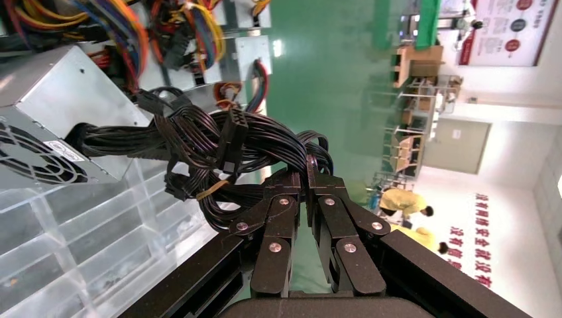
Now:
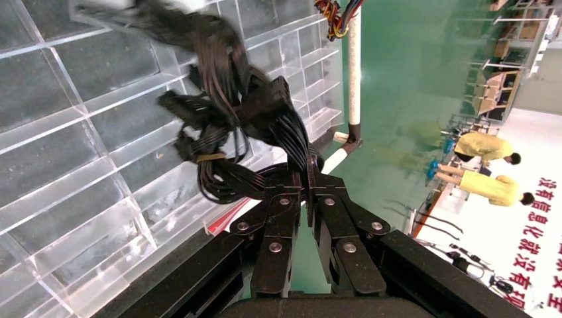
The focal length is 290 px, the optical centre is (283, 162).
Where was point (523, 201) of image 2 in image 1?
[440, 250]
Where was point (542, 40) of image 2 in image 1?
[434, 112]
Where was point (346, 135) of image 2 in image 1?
hidden
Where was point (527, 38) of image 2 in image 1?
[424, 110]
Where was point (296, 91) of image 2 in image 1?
hidden
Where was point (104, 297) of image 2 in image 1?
out of view
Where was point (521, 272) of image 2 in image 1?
out of view
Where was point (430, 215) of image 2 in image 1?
hidden
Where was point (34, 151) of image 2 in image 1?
out of view
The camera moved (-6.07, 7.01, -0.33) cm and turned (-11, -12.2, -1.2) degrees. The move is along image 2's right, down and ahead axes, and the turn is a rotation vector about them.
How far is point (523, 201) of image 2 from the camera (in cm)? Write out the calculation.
Match in image 1: (440, 250)
Lens distortion: small
Without the rotation = (440, 250) rotated by (11, 12.2, 1.2) degrees = (521, 205)
Parallax in y = 205 - 201 = 4 px, too small to triangulate
Depth ≈ 500.8 cm
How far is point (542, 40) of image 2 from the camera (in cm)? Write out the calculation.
Match in image 1: (434, 112)
Lens distortion: small
Without the rotation = (434, 112) rotated by (11, 12.2, 1.2) degrees = (539, 43)
Parallax in x = 539 - 542 = -3 px, too small to triangulate
Depth ≈ 559.6 cm
